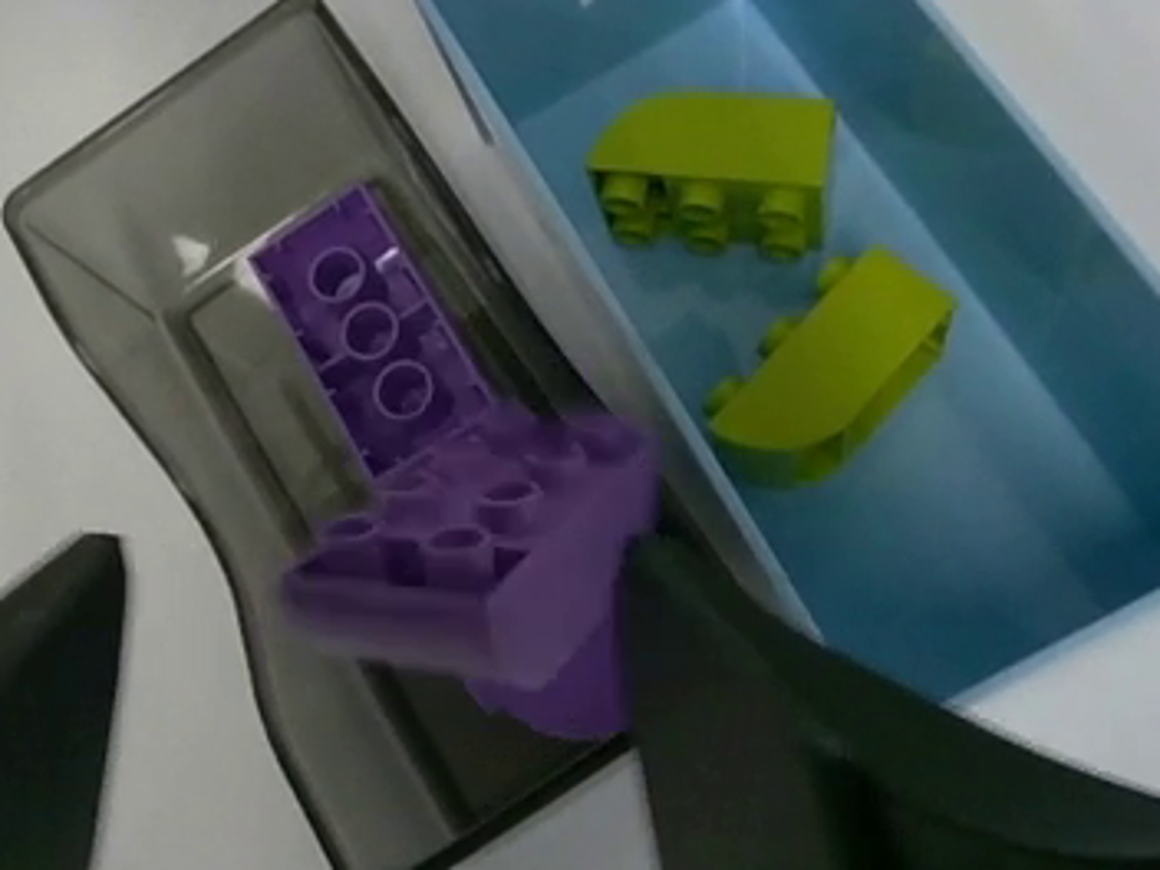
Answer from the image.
### If this photo were mirrored by mistake, on which side of the purple block located at [377, 337] would the lime green lego located at [706, 166] appear, right or left?
Left

### To slide the purple block located at [377, 337] away from the lime green lego located at [706, 166], which way do I push it, right or left, from the camera's view?
Left

### Scanning the photo from top to bottom, do you reach the purple block located at [377, 337] after the lime green lego located at [706, 166]?
Yes

